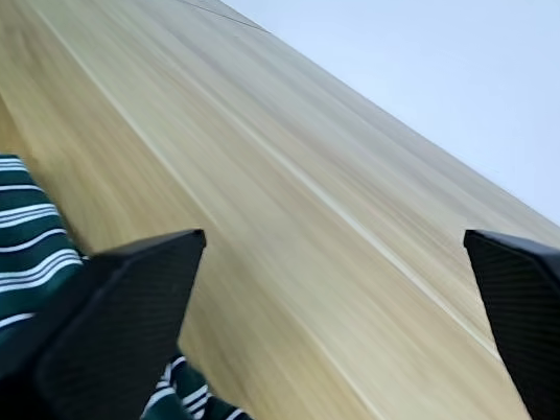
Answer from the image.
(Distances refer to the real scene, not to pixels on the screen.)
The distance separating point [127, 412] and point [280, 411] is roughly 12.4 cm.
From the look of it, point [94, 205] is 23.2 cm from the camera.
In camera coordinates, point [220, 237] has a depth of 25.5 cm.
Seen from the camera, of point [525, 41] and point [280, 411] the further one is point [525, 41].
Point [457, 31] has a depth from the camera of 56.1 cm.
